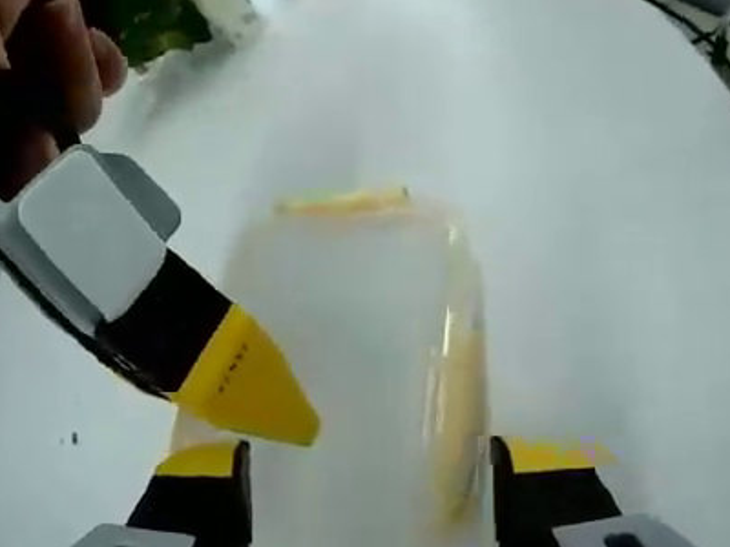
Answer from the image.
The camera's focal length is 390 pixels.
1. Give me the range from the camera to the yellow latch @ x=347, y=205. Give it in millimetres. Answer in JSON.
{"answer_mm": 254}
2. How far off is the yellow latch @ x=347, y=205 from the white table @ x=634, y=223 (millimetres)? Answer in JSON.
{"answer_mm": 179}
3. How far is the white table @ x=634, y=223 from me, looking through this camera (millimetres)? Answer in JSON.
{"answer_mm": 175}
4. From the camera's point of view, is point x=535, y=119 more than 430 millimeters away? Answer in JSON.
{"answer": false}
